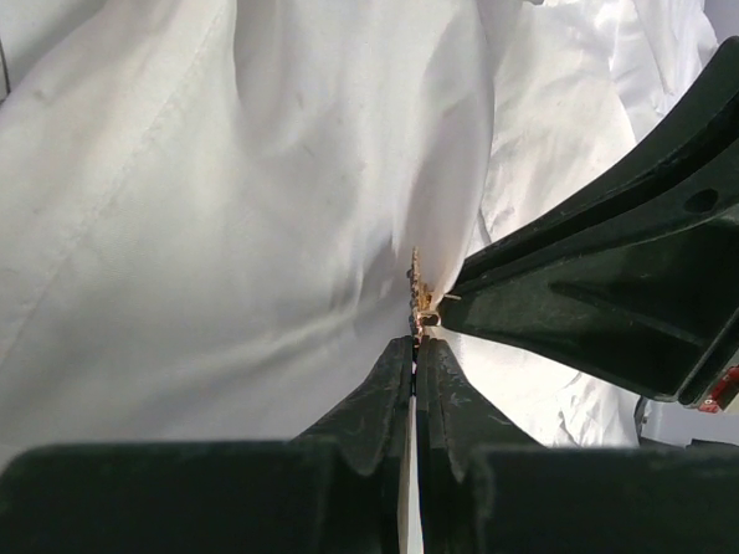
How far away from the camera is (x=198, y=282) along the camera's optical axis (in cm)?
12.5

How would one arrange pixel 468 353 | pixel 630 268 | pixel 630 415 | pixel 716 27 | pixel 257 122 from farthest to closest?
pixel 716 27
pixel 630 415
pixel 468 353
pixel 630 268
pixel 257 122

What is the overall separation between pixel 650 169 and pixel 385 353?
0.095 metres

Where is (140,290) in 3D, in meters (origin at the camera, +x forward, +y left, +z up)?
(0.117, 0.047, -0.003)

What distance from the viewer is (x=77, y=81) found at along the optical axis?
0.102 metres

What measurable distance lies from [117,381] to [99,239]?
3.0cm

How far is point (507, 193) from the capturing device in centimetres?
24.7

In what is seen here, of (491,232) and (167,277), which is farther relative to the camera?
(491,232)

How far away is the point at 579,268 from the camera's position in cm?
14.9

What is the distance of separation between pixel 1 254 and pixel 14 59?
33 millimetres

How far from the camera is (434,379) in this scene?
0.348 feet

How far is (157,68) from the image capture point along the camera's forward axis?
11.0 centimetres

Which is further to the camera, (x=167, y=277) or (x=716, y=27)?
(x=716, y=27)

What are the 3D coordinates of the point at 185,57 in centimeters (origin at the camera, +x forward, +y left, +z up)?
(11.2, 3.6, 4.4)

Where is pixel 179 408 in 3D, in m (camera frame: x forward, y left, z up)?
(0.127, 0.043, -0.030)

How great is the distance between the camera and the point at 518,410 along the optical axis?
0.915 feet

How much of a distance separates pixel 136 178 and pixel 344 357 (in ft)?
0.268

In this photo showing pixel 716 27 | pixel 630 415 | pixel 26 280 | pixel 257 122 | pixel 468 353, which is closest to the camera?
pixel 26 280

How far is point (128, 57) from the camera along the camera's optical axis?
10.7 centimetres

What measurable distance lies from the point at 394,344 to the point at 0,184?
0.084 meters

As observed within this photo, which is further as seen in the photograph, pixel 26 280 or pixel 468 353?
pixel 468 353

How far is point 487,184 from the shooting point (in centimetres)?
23.0

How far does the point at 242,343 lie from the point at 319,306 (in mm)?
25
